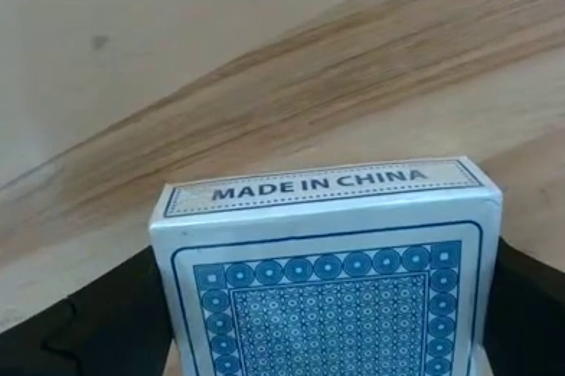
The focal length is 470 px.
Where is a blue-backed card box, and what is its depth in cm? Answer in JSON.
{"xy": [326, 262], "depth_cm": 8.4}
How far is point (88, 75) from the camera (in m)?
0.089
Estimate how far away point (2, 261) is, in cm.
10.8
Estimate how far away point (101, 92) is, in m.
0.090
